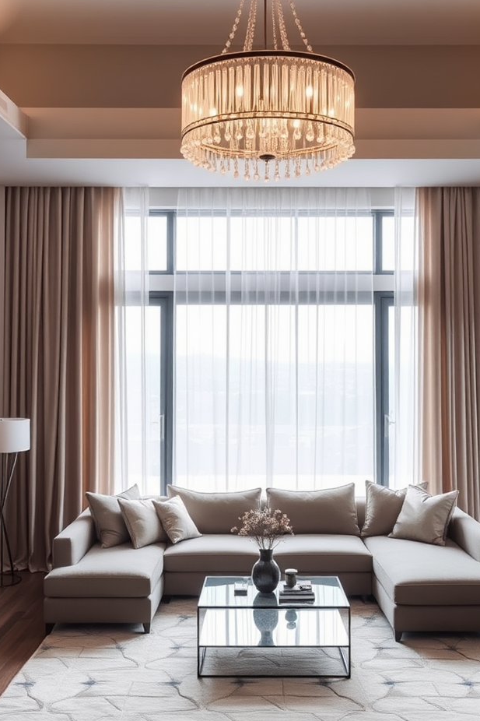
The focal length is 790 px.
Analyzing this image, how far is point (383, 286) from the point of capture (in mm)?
6278

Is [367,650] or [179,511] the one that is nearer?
[367,650]

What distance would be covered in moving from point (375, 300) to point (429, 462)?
4.42ft

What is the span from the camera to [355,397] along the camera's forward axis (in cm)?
623

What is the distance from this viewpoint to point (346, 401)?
623 centimetres

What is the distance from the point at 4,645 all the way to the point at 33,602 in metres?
0.90

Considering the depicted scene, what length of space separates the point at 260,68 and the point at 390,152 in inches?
100

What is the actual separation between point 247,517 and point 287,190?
261 cm

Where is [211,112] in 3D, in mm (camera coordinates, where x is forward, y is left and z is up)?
(3001, 109, 938)

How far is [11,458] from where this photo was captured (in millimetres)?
6021

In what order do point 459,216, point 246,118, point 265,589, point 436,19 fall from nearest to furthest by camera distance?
1. point 246,118
2. point 265,589
3. point 436,19
4. point 459,216

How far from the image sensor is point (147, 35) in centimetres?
531

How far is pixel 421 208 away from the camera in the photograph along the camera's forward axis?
616 cm

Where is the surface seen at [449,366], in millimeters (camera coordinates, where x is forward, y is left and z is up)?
(6103, -1627, -47)

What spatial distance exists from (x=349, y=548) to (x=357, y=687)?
144 centimetres

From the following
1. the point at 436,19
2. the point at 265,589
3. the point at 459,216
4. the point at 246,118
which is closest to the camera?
the point at 246,118

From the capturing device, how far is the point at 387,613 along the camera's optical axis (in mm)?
4572

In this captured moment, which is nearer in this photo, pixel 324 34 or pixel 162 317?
pixel 324 34

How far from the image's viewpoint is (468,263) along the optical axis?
6117 millimetres

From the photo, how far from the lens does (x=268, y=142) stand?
326 cm

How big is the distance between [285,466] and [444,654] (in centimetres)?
229

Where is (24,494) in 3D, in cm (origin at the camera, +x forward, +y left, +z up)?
(612, 167, -103)
